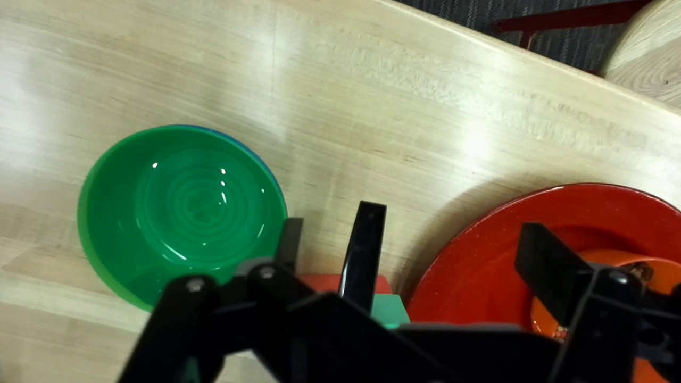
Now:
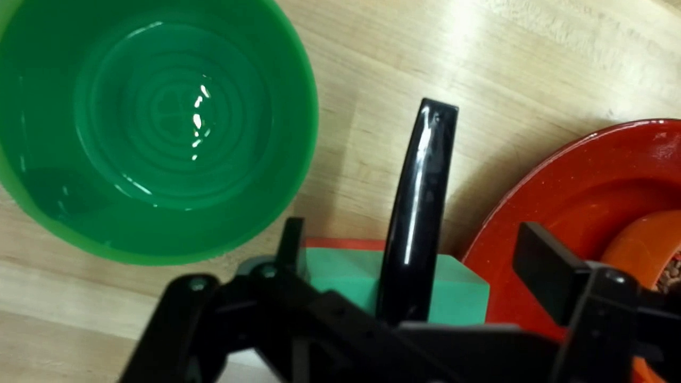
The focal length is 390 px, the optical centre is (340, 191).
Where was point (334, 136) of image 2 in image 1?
[316, 202]
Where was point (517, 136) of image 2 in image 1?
[464, 194]
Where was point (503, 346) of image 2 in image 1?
on the gripper
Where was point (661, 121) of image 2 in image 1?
[577, 185]
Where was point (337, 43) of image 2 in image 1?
[314, 136]
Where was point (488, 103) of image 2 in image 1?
[437, 171]
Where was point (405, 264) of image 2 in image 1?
hidden
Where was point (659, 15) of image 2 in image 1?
[587, 91]
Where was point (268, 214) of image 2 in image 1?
hidden
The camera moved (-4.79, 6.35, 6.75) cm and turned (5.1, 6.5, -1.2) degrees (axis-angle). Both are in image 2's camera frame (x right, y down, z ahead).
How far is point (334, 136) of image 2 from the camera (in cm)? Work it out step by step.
Match in image 1: (316, 202)
Lens distortion: small
Corrected for the turn = (316, 202) rotated by (-5.1, -6.5, 1.2) degrees = (270, 236)
Disparity in y = 236 - 136 = 100 px
Pixels from centre = 236 - 191 = 45 px
Depth = (focal length * move down - pixels from centre * move ahead) / disparity = (390 * 6.35 - 45 * 6.75) / 100 = (2476.5 - 303.75) / 100 = 2172.75 / 100 = 21.7 cm
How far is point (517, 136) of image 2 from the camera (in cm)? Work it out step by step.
Match in image 1: (464, 194)
Lens distortion: small
Corrected for the turn = (464, 194) rotated by (-5.1, -6.5, 1.2) degrees = (417, 230)
Disparity in x = 417 - 517 = -100 px
Pixels from centre = 417 - 340 = 77 px
Depth = (focal length * move right - pixels from centre * move ahead) / disparity = (390 * (-4.79) - 77 * 6.75) / (-100) = (-1868.1 - 519.75) / (-100) = -2387.85 / (-100) = 23.9 cm
